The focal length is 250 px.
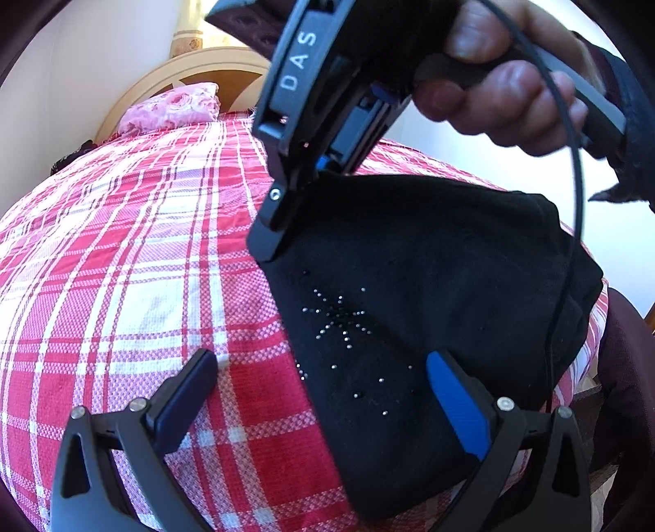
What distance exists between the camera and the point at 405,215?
12.7cm

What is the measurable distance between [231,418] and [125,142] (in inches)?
46.08

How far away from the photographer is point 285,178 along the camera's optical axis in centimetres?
9.2

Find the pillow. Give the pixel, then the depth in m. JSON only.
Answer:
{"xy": [172, 108], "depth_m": 0.858}

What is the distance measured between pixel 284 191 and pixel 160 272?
11.2 cm

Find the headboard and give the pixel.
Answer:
(163,77)

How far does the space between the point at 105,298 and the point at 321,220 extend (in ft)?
0.49

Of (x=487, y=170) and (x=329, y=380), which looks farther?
(x=487, y=170)

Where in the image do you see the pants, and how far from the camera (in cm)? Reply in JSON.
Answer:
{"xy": [430, 306], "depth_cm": 11.4}

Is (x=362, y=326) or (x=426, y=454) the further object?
(x=362, y=326)

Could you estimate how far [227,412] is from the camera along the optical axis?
9.3cm

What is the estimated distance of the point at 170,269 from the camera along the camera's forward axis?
153 mm

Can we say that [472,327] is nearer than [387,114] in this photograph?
Yes

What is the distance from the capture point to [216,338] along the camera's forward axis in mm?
120

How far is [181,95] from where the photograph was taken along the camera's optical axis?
0.88 metres

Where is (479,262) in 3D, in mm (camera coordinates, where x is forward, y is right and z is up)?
(111, 82, 9)

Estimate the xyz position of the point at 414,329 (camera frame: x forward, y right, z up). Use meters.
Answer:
(0.114, 0.046, -0.024)

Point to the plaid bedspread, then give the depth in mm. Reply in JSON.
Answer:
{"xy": [143, 253], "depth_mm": 163}

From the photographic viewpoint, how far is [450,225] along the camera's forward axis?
4.83 inches

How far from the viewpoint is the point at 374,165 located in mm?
453

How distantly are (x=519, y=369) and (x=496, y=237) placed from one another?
0.240ft
